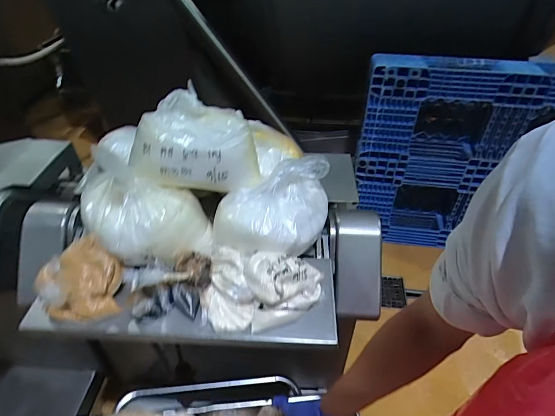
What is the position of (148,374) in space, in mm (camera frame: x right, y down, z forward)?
(-540, 694, 1549)

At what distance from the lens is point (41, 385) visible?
5.248 feet

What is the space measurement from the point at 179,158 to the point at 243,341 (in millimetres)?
383

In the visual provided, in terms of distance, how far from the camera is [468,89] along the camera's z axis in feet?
5.509

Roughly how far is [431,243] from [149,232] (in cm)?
197.2

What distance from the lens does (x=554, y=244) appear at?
0.223m

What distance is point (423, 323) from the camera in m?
0.480

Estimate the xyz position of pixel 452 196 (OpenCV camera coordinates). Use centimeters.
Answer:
(111.5, -7.6, 237.2)

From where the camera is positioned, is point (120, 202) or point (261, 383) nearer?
point (120, 202)

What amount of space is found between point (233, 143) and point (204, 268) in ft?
0.869

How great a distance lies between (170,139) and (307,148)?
1723mm

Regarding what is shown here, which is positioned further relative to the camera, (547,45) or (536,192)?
(547,45)

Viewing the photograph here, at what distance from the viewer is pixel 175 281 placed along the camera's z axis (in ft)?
2.385

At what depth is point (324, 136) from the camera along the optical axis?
8.003 ft

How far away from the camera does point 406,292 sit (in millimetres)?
2016

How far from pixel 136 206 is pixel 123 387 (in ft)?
3.834

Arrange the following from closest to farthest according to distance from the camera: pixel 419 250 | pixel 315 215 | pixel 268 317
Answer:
1. pixel 268 317
2. pixel 315 215
3. pixel 419 250

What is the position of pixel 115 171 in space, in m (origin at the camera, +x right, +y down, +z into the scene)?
(-0.312, -0.069, 0.713)

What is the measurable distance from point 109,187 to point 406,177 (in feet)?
5.367

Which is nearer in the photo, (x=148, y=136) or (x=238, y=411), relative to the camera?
(x=148, y=136)

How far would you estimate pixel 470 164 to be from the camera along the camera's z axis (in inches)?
76.43

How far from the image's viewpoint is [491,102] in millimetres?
1695

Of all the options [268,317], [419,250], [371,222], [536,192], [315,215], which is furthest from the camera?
[419,250]
